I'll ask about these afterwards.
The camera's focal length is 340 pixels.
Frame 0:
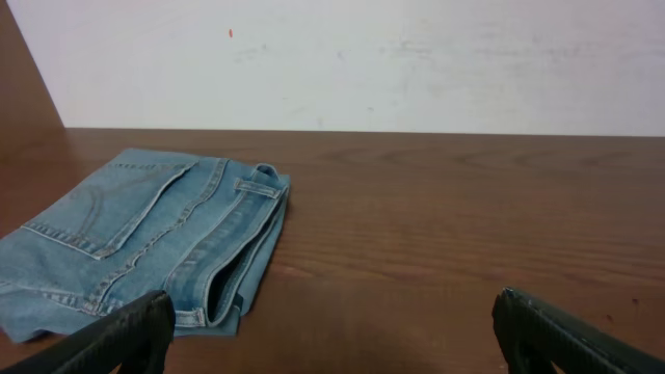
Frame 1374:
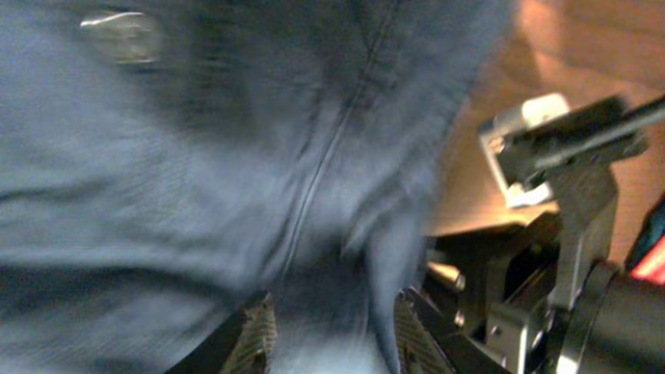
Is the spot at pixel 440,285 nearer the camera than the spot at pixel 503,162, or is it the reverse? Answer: The spot at pixel 503,162 is nearer the lens.
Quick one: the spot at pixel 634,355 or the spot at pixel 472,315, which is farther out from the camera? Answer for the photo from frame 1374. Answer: The spot at pixel 472,315, by depth.
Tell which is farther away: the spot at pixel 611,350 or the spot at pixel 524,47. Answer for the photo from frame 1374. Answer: The spot at pixel 524,47, by depth.
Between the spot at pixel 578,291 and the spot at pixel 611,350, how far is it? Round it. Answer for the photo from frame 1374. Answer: My estimate is 0.02 m.
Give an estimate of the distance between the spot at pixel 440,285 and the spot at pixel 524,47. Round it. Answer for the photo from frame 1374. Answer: Around 0.15 m, point to point.
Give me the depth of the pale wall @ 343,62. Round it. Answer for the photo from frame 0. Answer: Its depth is about 0.55 m.
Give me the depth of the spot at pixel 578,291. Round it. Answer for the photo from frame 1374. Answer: About 0.13 m from the camera.
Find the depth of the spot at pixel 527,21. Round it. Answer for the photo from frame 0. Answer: Close to 0.51 m.
